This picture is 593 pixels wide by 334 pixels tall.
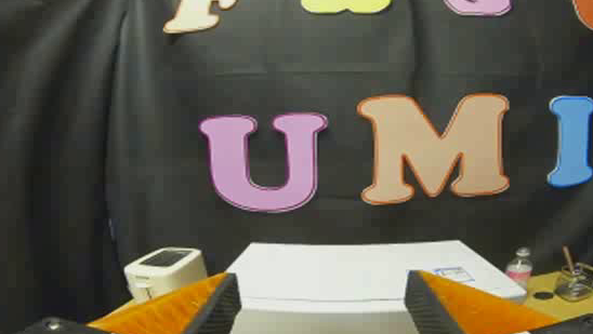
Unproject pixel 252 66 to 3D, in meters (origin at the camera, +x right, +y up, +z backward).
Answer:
(-0.094, 0.236, -0.688)

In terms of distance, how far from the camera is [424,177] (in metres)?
0.638

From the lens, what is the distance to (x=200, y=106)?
702mm

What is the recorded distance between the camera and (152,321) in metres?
0.091

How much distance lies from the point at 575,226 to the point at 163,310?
81.3 cm

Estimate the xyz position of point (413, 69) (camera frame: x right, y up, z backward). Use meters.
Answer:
(0.236, 0.222, -0.643)

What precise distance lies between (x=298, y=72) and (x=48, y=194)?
0.622 meters

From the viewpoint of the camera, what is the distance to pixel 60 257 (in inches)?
24.78

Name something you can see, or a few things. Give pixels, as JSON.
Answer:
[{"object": "small bottle", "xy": [519, 267]}, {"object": "stick", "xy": [568, 257]}, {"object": "white microwave", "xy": [329, 320]}]

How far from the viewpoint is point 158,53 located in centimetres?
70.7

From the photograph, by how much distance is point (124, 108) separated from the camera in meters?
0.730

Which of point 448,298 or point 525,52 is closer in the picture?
point 448,298

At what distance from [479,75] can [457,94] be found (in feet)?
0.239

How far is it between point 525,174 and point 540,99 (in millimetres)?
188

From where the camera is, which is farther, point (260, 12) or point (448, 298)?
point (260, 12)

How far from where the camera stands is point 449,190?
2.097 ft

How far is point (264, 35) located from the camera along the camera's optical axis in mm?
681
